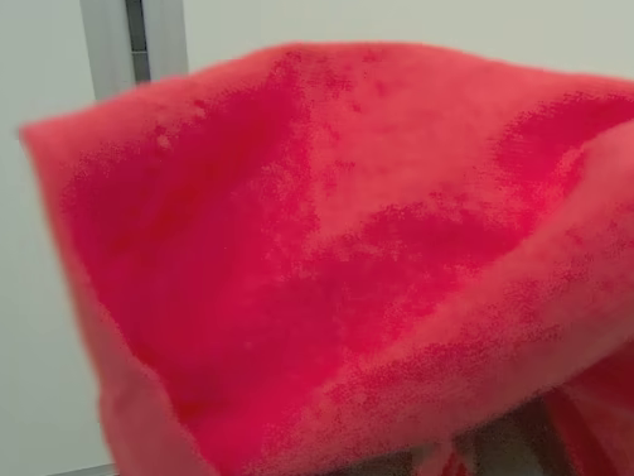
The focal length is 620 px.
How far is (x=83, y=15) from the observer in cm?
58.7

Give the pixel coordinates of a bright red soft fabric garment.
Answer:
(436,282)

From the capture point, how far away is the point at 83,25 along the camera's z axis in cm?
59.1

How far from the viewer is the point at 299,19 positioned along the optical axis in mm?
616

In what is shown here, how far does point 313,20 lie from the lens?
0.618 meters

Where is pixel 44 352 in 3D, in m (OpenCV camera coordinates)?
(-0.286, 0.123, 0.716)

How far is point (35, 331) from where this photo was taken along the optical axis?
0.704 metres

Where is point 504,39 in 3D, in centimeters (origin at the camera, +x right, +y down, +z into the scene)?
(20.9, -22.2, 66.4)

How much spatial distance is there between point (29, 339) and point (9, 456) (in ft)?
0.515

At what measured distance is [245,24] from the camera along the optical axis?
61.0 centimetres

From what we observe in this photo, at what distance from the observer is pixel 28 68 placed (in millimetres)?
597

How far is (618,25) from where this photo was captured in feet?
2.239
